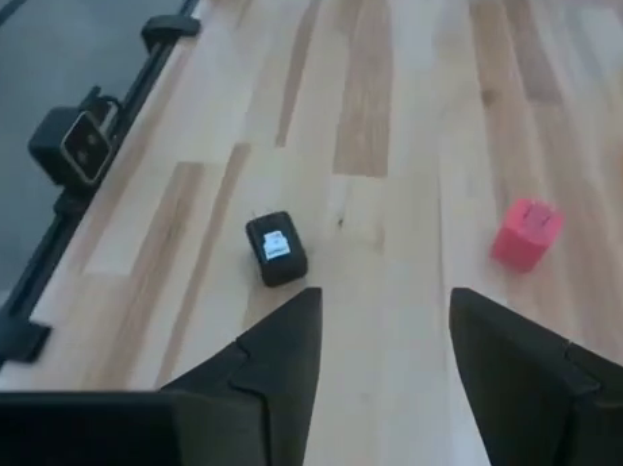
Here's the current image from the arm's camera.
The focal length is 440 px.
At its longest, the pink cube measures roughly 48 mm.
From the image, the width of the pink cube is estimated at 32 mm.
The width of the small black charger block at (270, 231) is 30 mm.
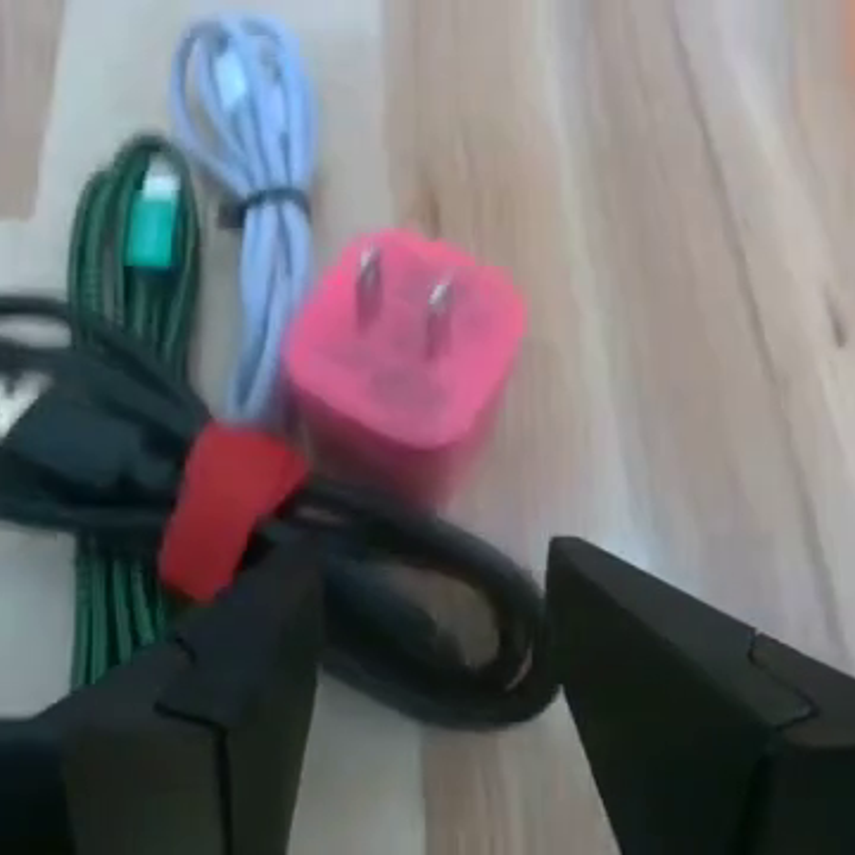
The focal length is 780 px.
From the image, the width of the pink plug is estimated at 36 mm.
